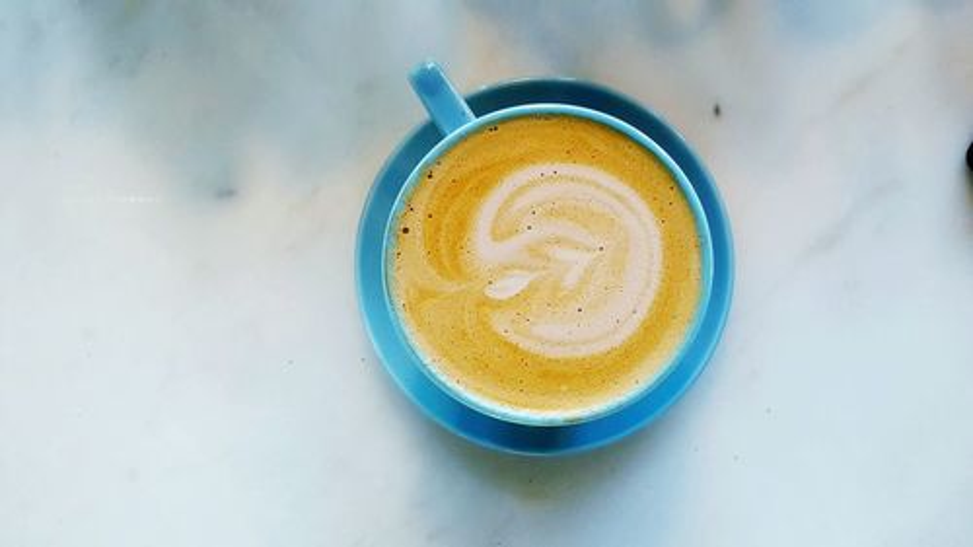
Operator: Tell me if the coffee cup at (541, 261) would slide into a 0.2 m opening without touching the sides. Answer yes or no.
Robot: yes
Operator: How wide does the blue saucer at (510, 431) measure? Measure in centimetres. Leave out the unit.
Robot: 13
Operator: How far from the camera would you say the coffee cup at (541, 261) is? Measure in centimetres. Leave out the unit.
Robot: 69
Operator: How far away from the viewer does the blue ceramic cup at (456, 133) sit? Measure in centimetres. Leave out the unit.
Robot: 69
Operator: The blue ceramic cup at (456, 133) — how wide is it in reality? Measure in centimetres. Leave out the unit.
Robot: 11
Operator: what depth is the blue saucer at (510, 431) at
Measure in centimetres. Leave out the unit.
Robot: 72
